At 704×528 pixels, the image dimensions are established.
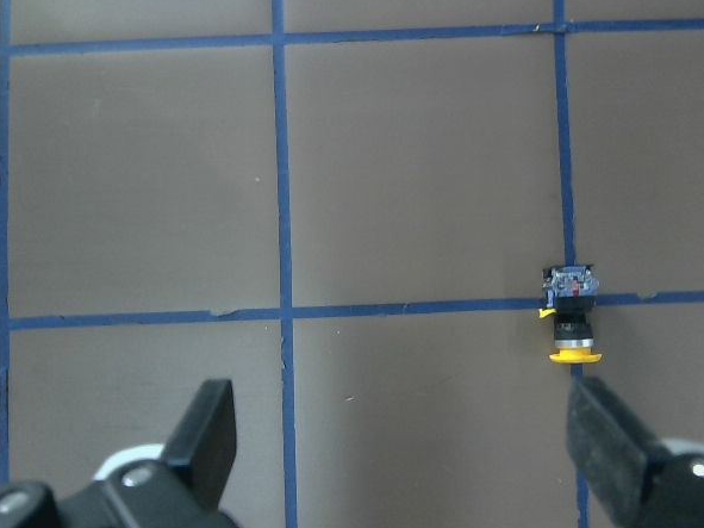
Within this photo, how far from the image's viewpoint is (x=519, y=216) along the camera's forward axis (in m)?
0.466

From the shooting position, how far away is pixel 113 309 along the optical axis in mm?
468

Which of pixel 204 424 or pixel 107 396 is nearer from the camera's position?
pixel 204 424

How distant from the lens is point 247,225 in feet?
1.537

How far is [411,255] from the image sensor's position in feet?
1.529

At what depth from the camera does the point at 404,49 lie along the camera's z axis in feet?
1.546

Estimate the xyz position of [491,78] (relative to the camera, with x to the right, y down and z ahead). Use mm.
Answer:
(118, -158, 470)

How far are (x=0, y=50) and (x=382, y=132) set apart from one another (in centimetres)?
33.5

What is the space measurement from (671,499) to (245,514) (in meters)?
0.429

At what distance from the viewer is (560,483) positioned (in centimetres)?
45.8

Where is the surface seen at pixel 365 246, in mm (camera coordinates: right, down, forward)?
(11, -15, 467)

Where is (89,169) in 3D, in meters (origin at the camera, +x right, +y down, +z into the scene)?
(-0.221, -0.080, 0.472)

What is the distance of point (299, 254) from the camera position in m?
0.467

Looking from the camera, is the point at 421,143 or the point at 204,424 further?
the point at 421,143

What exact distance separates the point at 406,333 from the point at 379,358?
3.1cm

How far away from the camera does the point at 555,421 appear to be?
0.460 m

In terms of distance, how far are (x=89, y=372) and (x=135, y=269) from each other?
0.093m

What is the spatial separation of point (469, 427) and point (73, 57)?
0.457 metres

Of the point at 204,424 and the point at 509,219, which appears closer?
the point at 204,424

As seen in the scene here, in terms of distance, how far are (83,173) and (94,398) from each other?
0.619 ft

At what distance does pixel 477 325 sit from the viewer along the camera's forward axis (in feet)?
1.521
